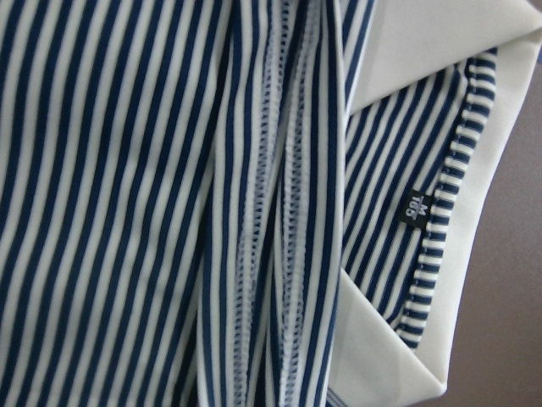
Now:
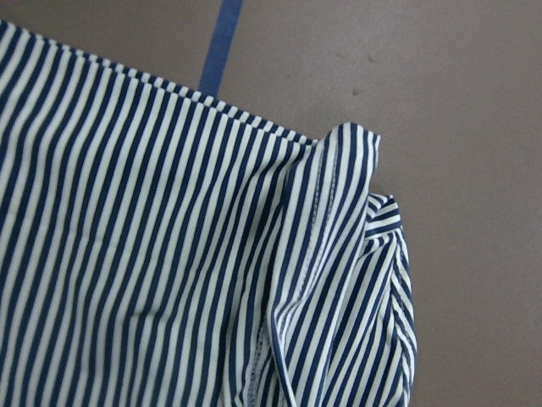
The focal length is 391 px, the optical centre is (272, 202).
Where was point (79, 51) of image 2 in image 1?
out of view
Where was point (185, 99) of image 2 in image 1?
out of view
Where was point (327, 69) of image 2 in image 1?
out of view
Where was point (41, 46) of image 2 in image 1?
out of view
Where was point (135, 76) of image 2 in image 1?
out of view
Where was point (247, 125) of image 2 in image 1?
out of view
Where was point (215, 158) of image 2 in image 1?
out of view
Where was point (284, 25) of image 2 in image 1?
out of view
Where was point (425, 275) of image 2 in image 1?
out of view
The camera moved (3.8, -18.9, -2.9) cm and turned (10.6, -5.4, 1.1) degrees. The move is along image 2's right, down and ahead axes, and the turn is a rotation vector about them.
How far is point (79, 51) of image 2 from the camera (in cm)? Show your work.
Same point in image 1: out of view, so can't triangulate
Estimated depth: about 17.6 cm
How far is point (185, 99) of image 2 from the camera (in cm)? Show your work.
Same point in image 1: out of view, so can't triangulate
Estimated depth: about 18.2 cm
